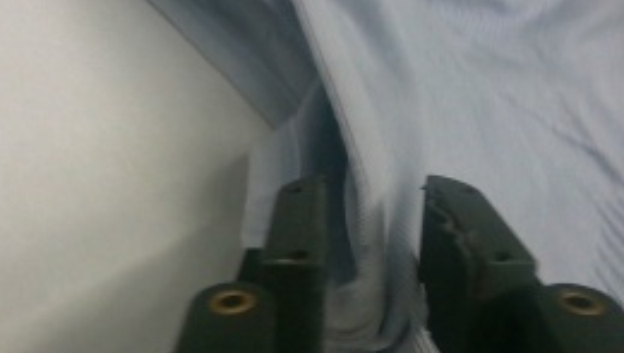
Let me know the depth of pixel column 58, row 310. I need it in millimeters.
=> Looks like 136 millimeters.
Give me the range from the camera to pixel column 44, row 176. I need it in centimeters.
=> The camera is 15.5 centimeters from pixel column 44, row 176.
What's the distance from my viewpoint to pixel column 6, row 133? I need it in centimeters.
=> 15.9 centimeters.
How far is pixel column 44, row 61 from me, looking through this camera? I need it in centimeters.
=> I'd estimate 17.7 centimeters.
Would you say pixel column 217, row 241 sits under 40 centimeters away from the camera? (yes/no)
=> Yes.
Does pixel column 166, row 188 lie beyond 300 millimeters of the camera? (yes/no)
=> No.
